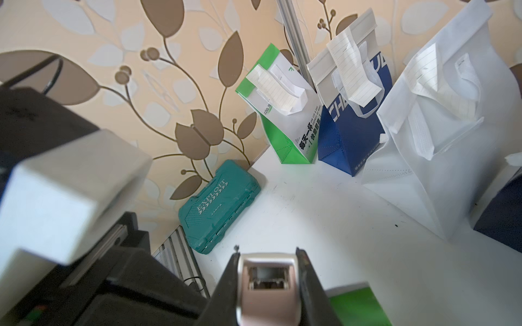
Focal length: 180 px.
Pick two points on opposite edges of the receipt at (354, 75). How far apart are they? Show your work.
Actual size ≈ 12.8 cm
Edges: (333, 38), (369, 101)
Apparent size = √((369 − 333)² + (101 − 38)²) = 73 px
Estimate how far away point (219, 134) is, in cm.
62.0
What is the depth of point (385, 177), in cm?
34.9
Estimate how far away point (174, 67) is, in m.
0.496
